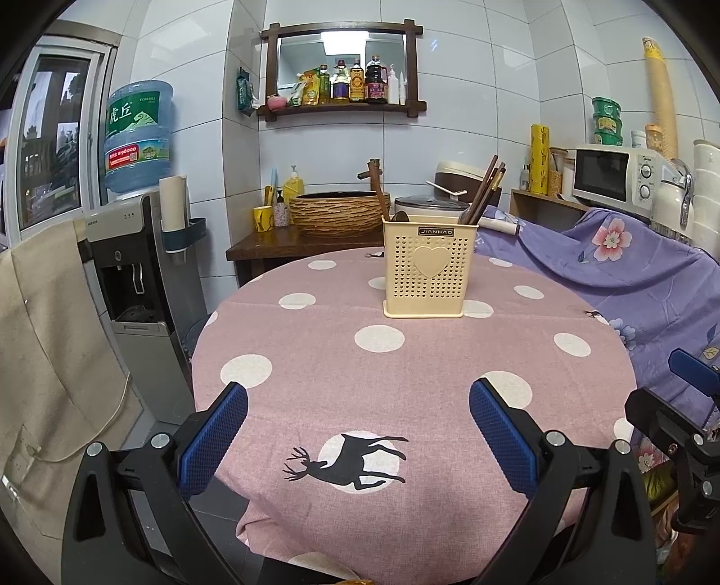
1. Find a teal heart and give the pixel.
not in the image
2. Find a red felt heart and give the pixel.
can't see any red felt heart
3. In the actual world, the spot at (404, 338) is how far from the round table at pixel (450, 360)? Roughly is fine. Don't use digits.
eight centimetres
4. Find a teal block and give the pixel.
teal block not visible
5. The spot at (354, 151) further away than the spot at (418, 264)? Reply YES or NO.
YES
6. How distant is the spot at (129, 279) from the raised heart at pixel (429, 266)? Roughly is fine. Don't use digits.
ninety-two centimetres
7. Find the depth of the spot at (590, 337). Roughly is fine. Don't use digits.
thirty-six centimetres
